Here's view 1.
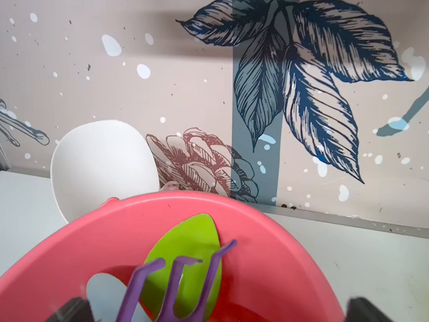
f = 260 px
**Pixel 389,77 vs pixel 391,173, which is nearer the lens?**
Pixel 389,77 is nearer the lens.

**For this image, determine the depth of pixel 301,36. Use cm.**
The depth is 35.9 cm.

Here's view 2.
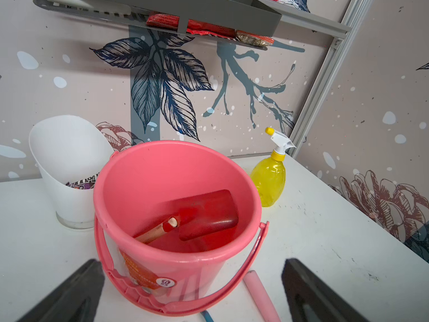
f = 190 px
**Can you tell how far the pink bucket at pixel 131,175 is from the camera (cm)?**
Approximately 28.6 cm.

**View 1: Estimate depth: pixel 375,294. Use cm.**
It's roughly 32.7 cm from the lens.

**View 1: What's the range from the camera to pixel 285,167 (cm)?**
46.2 cm, roughly.

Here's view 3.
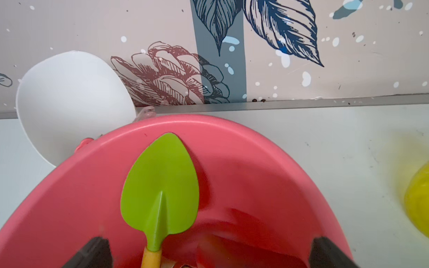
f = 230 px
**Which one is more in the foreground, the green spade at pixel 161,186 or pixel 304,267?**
It looks like pixel 304,267 is nearer.

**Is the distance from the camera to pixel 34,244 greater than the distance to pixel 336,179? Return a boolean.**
false

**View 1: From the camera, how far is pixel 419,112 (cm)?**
The camera is 37.0 cm from pixel 419,112.

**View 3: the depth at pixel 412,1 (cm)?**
Looks like 35.2 cm.

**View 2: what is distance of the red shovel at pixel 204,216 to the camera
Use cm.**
It's roughly 28.7 cm from the lens.

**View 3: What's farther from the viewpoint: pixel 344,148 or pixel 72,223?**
The farther one is pixel 344,148.

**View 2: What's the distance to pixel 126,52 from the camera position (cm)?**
Estimated at 42.7 cm.

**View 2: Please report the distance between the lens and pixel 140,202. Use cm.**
It's roughly 31.5 cm from the lens.

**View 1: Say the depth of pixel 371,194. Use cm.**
Roughly 44.0 cm from the viewpoint.

